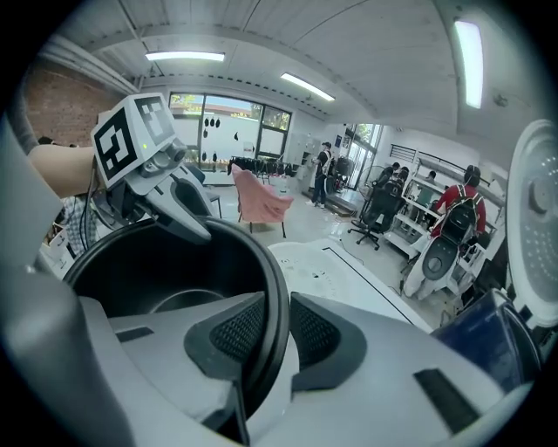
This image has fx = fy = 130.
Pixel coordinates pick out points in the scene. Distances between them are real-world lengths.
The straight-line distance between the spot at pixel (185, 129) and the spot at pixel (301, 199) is 378cm.
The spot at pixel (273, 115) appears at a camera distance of 331cm.
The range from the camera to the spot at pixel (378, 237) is 257cm.
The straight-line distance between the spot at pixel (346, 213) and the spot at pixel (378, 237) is 103cm.
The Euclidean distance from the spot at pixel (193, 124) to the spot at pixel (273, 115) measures 232cm.
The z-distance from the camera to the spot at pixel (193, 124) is 256cm.
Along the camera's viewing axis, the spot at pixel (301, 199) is 380cm out.
